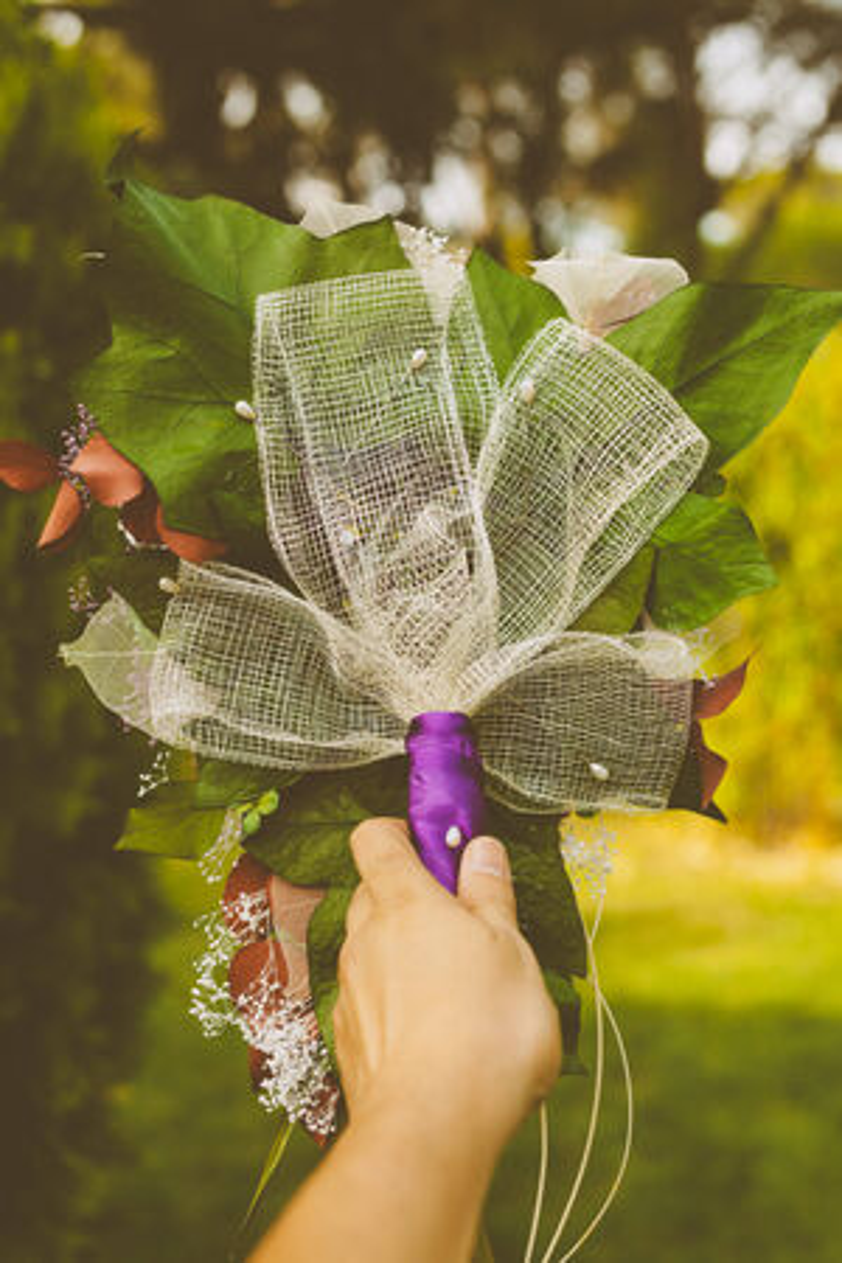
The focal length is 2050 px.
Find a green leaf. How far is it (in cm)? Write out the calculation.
Pixel: (200, 341)
Endpoints: (169, 523), (234, 203)
Span in the image = sqrt((234 - 169)^2 + (523 - 203)^2) = 327 px
Real span ≈ 15.9 cm
Distance = focal length * real span / span in the image = 2050 * 15.9 / 327 = 99.7 cm
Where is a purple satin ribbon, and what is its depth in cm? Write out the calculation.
Pixel: (444, 790)
Endpoints: (442, 711), (450, 891)
Span in the image = sqrt((450 - 442)^2 + (891 - 711)^2) = 180 px
Real span ≈ 8.4 cm
Distance = focal length * real span / span in the image = 2050 * 8.4 / 180 = 95.7 cm
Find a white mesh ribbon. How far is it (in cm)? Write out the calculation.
Pixel: (436, 554)
Endpoints: (178, 745), (655, 385)
Span in the image = sqrt((655 - 178)^2 + (745 - 385)^2) = 598 px
Real span ≈ 29.1 cm
Distance = focal length * real span / span in the image = 2050 * 29.1 / 598 = 99.8 cm
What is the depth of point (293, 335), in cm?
98.0
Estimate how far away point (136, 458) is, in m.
0.985
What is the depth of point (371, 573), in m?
0.983
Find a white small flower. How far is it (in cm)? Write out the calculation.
Pixel: (607, 284)
Endpoints: (543, 284), (689, 279)
Span in the image = sqrt((689 - 543)^2 + (284 - 279)^2) = 146 px
Real span ≈ 7.6 cm
Distance = focal length * real span / span in the image = 2050 * 7.6 / 146 = 106.7 cm
